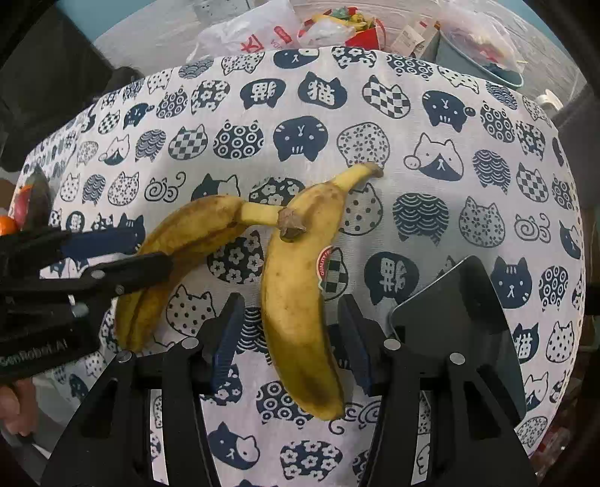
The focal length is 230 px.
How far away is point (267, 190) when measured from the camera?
0.503 ft

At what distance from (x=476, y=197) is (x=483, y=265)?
0.049 m

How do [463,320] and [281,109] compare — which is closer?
[463,320]

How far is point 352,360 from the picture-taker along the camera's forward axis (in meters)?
0.087

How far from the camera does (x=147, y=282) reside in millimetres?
106

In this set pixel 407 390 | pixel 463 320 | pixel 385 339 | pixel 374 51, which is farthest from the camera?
pixel 374 51

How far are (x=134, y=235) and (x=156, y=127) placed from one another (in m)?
0.106

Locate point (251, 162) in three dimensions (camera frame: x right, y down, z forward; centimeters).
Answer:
(-2.8, -5.8, 15.9)

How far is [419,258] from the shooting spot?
12.8 cm

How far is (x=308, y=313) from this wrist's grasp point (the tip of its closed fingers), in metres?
0.025

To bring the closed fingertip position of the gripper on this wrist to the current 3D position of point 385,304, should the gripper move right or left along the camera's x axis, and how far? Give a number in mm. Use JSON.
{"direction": "right", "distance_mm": 55}

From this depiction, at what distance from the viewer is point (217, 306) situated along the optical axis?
0.474 feet

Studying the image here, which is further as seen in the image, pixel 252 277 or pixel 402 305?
pixel 252 277

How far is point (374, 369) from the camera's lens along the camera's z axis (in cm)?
6.7

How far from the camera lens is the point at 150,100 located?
0.182 m

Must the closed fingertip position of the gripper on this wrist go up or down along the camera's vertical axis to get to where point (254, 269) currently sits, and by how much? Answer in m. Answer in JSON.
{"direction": "up", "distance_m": 0.019}

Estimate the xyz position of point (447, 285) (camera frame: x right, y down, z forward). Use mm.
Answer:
(94, 26, 114)

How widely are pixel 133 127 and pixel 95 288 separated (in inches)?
7.77

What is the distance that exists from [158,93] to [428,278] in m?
0.296

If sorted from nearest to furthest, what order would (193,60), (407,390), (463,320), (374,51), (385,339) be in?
(407,390)
(385,339)
(463,320)
(374,51)
(193,60)

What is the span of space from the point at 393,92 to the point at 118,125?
28.1 cm

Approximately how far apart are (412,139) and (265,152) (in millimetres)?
107

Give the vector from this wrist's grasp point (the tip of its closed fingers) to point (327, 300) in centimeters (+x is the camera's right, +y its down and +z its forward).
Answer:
(2.1, -0.2, 0.6)

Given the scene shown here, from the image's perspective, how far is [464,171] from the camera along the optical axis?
0.128 metres

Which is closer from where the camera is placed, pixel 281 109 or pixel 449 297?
pixel 449 297

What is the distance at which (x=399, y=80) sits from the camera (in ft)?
0.434

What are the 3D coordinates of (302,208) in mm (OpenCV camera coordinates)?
(6, -17, 116)
